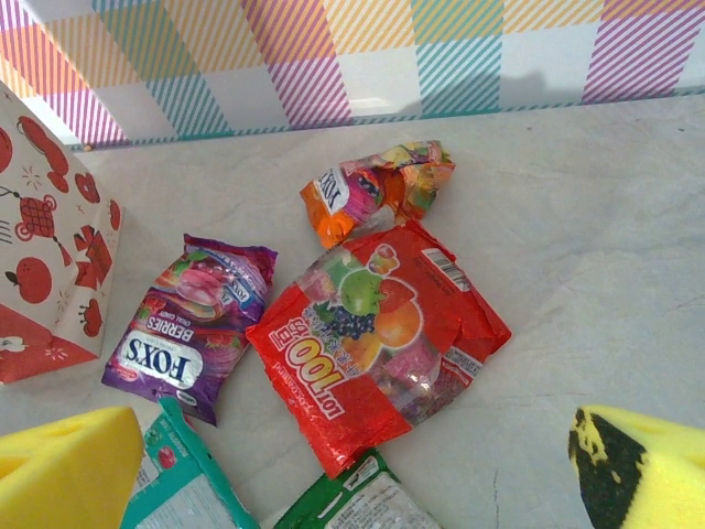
<question>how far left or right do the fingers have to go to be in line with the red packet
(A) right: 0.021 m (B) left: 0.021 m</question>
<answer>(A)</answer>
<question>Measured only along the gripper's pointing direction, how far away from the fingertips is the bag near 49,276?
(A) 0.270 m (B) 0.131 m</question>
<answer>(A)</answer>
<question>Which way is the bag, left or right of the gripper jaws?
(A) right (B) left</question>
<answer>(B)</answer>
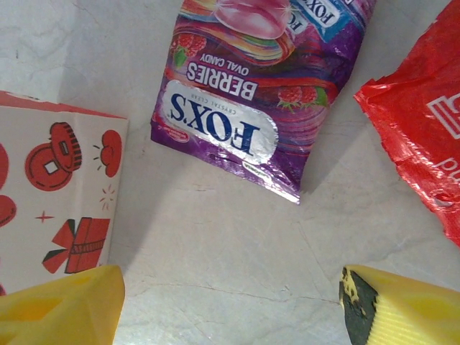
<question>how far left or right do the fingers have to go to be in line with the red packet near 423,144
(A) left: 0.080 m (B) right: 0.080 m</question>
<answer>(B)</answer>
<question>Measured only along the gripper's pointing direction, how far away from the fingertips is the purple snack packet near 251,94?
(A) 0.106 m (B) 0.214 m</question>
<answer>(A)</answer>
<question>Which way is the purple snack packet near 251,94, left or right of the gripper jaws?
(A) left (B) right</question>
<answer>(B)</answer>
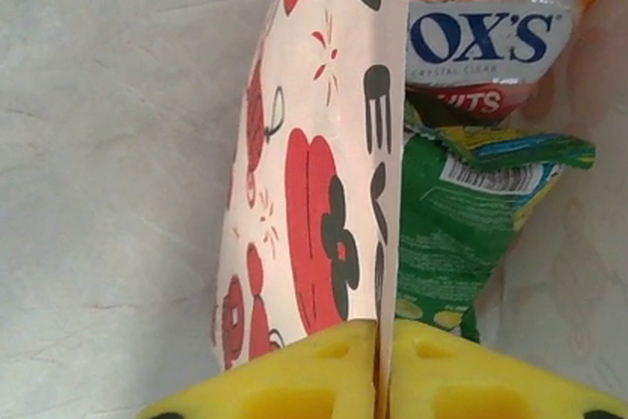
<question>how far left or right do the fingers have to go to be in line with the green packet
(A) right: 0.033 m (B) left: 0.033 m</question>
<answer>(A)</answer>
<question>Measured only along the gripper's pointing direction, how far away from the fingertips is the bag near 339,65?
(A) 0.025 m (B) 0.013 m (C) 0.049 m</question>
<answer>(A)</answer>
